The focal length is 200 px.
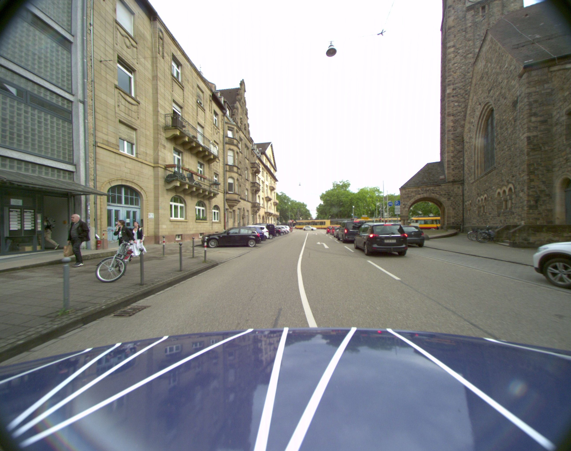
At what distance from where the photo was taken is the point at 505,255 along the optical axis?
9.33 meters

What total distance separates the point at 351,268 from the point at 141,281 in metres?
7.05

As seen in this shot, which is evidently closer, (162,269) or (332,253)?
(162,269)

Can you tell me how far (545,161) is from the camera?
11654 mm

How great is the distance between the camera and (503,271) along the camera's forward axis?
22.1 feet

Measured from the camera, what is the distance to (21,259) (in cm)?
756

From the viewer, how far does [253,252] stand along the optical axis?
13.2 meters

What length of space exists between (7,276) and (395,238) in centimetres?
1335

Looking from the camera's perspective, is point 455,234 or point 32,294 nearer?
point 32,294

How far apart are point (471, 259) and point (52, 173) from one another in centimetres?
1922

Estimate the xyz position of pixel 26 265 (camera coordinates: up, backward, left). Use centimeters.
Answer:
(-127, -672, 872)

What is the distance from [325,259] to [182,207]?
1281cm

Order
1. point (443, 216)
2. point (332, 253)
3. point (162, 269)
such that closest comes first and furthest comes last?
1. point (162, 269)
2. point (332, 253)
3. point (443, 216)

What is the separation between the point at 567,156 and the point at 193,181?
903 inches

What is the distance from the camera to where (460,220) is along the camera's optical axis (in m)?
25.9

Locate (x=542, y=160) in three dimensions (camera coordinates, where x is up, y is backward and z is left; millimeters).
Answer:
(3910, -11690, -14908)

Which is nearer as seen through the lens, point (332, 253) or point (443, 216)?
point (332, 253)

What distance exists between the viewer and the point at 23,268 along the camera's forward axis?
628 cm

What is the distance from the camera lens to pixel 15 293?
4.61 meters

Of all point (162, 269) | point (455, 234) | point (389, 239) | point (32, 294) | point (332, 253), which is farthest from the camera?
point (455, 234)

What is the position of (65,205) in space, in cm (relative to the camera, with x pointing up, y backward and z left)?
(106, -944, 1039)

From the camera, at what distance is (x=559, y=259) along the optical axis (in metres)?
4.41

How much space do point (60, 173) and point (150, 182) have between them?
4.64m
